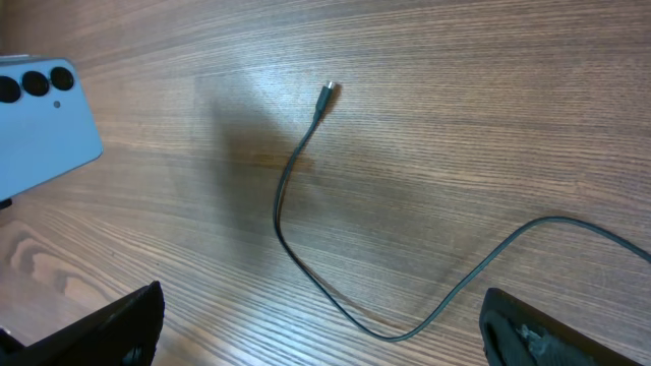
How much distance separates the camera from the point at (146, 156) in centimetres? Round it. -> Depth: 47 centimeters.
Tell me how far into the scene the point at (508, 202) sits, measured from the camera. Measure in centimetres. Round it. -> Somewhere near 26 centimeters.
In this picture, how far from the camera is the point at (494, 299) in centimetres? Round it. -> Around 9 centimeters.
What distance separates the point at (494, 299) from the point at (146, 156) in centimetres? Round it. -> approx 48 centimeters
